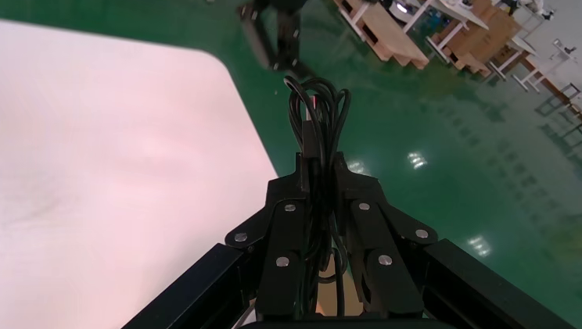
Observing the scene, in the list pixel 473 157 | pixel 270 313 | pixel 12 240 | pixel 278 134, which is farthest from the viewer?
pixel 473 157

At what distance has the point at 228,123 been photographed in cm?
60.3

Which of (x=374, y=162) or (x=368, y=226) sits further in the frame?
(x=374, y=162)

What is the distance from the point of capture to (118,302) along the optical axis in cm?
35.1

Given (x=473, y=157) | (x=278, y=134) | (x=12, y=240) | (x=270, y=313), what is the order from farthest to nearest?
(x=473, y=157), (x=278, y=134), (x=12, y=240), (x=270, y=313)

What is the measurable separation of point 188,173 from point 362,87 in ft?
7.901

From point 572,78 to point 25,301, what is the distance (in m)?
6.387

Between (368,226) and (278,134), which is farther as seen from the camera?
(278,134)

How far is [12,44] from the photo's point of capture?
1.558 ft

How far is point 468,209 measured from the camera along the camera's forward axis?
87.87 inches

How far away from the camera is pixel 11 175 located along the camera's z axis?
0.374 m

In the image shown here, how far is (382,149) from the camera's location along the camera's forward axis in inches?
87.89

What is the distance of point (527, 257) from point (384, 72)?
1.882 meters

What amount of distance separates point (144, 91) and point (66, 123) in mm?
131

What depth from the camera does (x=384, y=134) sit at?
93.33 inches

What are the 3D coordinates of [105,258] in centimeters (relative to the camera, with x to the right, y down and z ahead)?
(-19.9, 10.1, 37.1)

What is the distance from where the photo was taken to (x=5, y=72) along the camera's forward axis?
445 millimetres

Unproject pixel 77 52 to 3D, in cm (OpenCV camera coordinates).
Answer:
(-32.8, -17.2, 52.4)

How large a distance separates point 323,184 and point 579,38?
635.4cm

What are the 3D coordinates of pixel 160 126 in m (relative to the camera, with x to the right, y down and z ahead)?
(-0.198, -0.059, 0.522)

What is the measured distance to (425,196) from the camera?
2.114 m

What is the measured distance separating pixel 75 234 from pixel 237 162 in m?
0.249

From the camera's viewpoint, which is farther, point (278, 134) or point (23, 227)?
point (278, 134)
